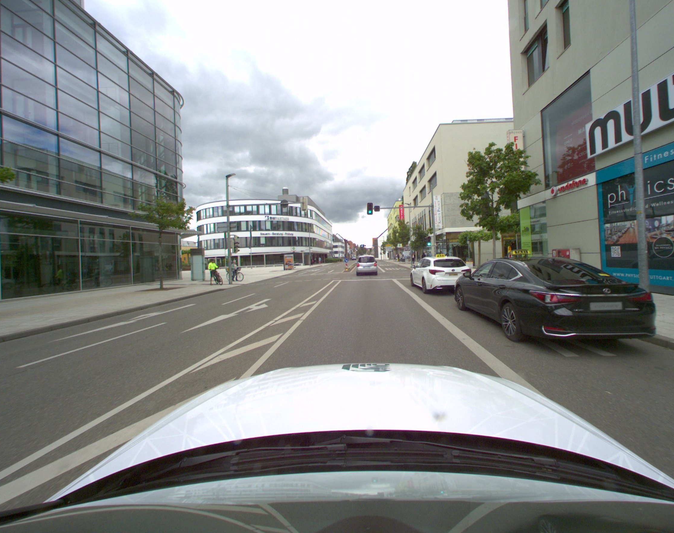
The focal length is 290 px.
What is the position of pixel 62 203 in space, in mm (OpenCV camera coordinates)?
(-14864, -3423, 17179)

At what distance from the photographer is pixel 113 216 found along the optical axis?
66.4 ft

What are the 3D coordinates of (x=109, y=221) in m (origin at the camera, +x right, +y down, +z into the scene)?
(-13.88, -2.78, 19.13)

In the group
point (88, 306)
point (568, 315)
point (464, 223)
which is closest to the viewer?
point (568, 315)

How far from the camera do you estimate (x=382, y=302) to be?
937cm

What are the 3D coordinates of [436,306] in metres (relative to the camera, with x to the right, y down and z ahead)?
(2.91, 1.14, 8.22)

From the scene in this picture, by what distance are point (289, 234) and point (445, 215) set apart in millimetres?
47129

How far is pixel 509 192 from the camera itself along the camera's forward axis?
13.7m

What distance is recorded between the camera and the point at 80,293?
58.6 feet

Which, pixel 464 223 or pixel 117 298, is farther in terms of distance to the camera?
pixel 464 223

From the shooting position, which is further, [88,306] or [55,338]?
[88,306]

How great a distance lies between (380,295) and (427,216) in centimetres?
3090

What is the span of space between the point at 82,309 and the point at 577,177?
64.3 feet

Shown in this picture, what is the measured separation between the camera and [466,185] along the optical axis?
13.9 metres

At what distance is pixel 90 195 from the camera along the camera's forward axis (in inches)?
1825

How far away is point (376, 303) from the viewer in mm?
9201

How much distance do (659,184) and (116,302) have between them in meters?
19.7

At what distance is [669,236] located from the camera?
7.30 m

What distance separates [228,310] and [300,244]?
65935 mm

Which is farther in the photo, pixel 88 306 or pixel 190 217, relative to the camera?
pixel 190 217

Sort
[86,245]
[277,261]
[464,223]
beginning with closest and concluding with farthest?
[464,223]
[86,245]
[277,261]

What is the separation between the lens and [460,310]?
7.63 m

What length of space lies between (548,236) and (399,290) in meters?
7.45
